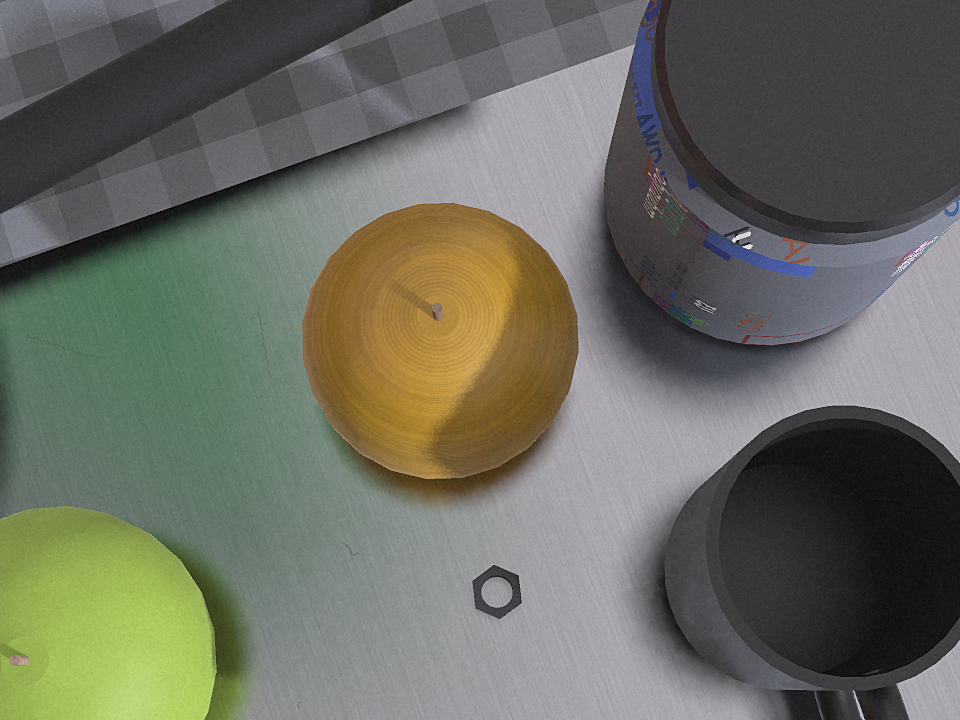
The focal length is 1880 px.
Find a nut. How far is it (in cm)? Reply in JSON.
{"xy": [506, 576], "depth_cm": 51.7}
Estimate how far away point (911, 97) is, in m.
0.417
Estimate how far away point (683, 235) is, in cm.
45.4
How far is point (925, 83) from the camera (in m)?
0.417
